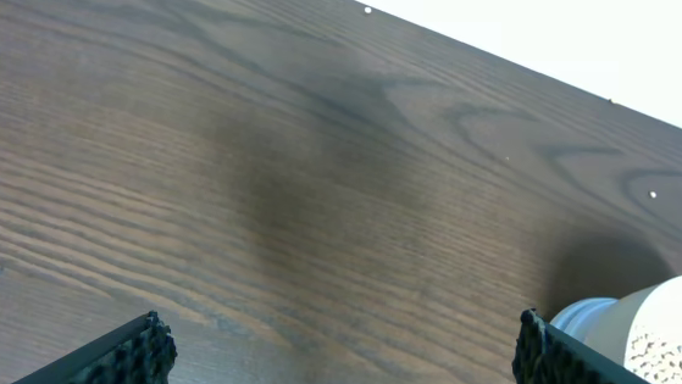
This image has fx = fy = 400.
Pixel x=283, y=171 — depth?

Roughly 34.3 centimeters.

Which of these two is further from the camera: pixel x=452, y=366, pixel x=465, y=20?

pixel x=465, y=20

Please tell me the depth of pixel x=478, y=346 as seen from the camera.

32.4 centimeters or so.

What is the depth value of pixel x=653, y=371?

It's about 30.3 centimeters away.

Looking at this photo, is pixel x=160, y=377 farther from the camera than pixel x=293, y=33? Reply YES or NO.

NO

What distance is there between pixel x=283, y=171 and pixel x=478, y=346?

Around 22.2 centimeters, point to point.

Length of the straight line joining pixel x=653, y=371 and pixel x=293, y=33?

My estimate is 43.0 centimeters.

